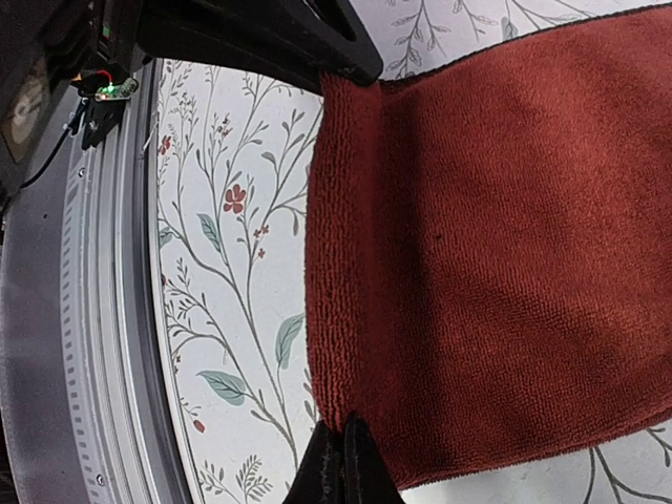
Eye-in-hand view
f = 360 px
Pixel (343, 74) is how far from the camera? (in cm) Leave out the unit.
10.7
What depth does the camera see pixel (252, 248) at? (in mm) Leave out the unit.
165
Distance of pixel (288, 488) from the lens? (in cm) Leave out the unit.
13.4
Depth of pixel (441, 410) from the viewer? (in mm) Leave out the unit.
105
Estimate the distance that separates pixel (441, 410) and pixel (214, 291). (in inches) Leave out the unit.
4.8
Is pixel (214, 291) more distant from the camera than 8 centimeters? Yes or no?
Yes
